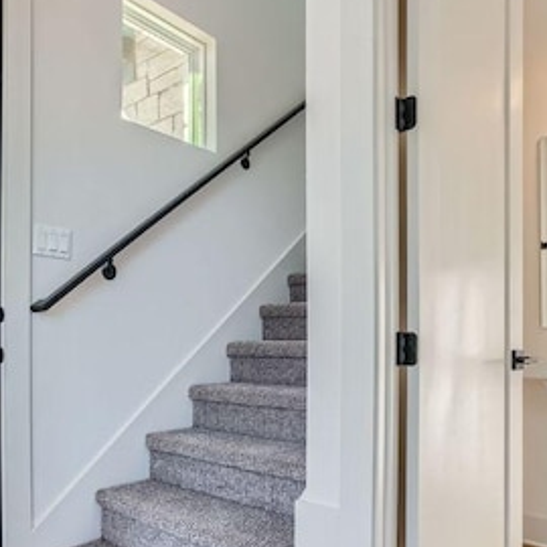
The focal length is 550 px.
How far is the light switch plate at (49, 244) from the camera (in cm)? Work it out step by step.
Edge pixels: (31, 241), (72, 241)
Physical span ≈ 14.8 cm
Span in pixels = 72 − 31 = 41 px
Depth = focal length × physical span ÷ span in pixels = 550 × 14.8 ÷ 41 = 198.5 cm
